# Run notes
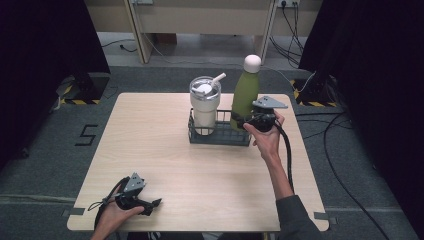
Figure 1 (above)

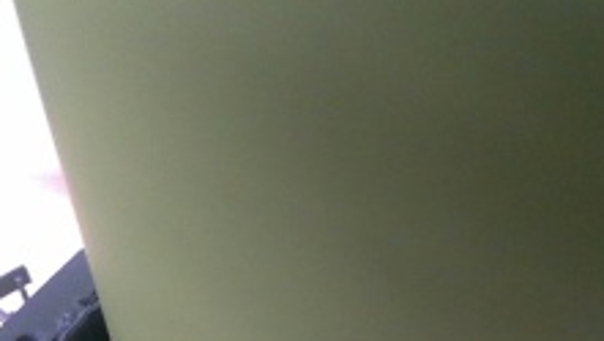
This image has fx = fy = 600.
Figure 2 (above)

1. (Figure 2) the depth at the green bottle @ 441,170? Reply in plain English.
It's roughly 1.6 inches from the lens.
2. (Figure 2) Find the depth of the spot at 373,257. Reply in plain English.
Around 1.7 inches.
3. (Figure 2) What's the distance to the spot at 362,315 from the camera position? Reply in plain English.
Depth: 1.9 inches.
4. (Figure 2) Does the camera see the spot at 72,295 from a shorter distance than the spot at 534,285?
no
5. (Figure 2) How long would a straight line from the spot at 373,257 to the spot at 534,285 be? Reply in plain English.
Approximately 0.5 inches.
